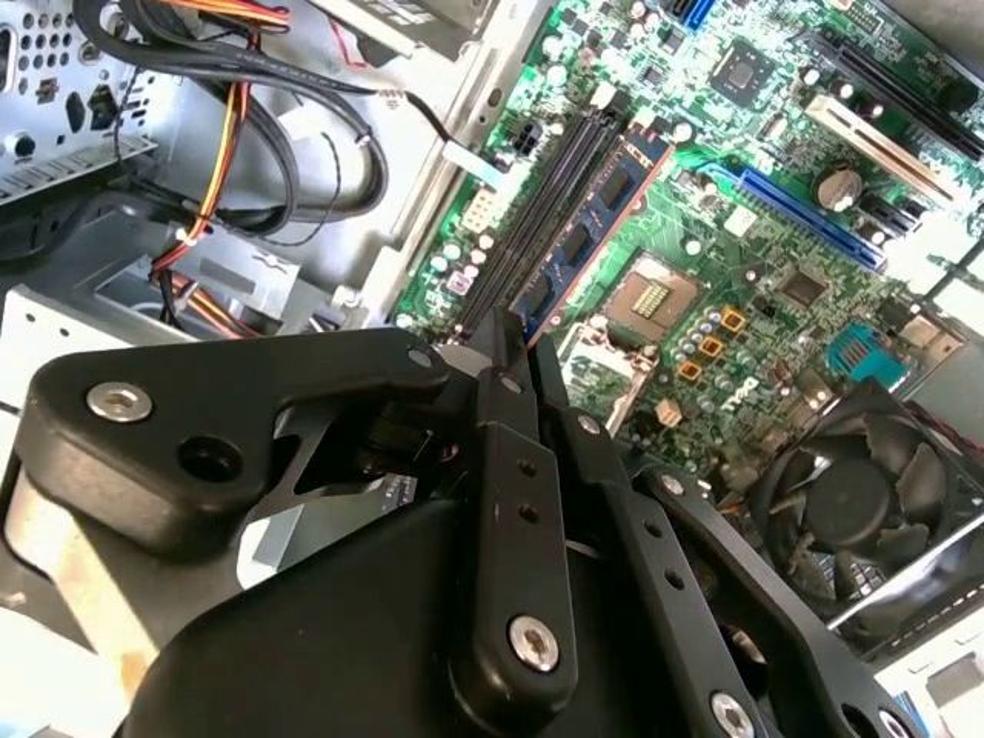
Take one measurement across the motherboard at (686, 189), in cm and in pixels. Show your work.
Physical size ≈ 23.9 cm
Endpoints: (506, 96), (923, 311)
Size in the image = √((923 − 506)² + (311 − 96)²) = 469 px
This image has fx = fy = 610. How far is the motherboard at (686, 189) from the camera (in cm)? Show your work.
Depth = focal length × physical size ÷ size in the image = 610 × 23.9 ÷ 469 = 31.1 cm
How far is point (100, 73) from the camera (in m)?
0.247
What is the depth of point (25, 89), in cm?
21.1
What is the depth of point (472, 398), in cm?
11.6
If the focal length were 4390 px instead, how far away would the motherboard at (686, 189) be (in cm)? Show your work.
Depth = focal length × physical size ÷ size in the image = 4390 × 23.9 ÷ 469 = 223.7 cm
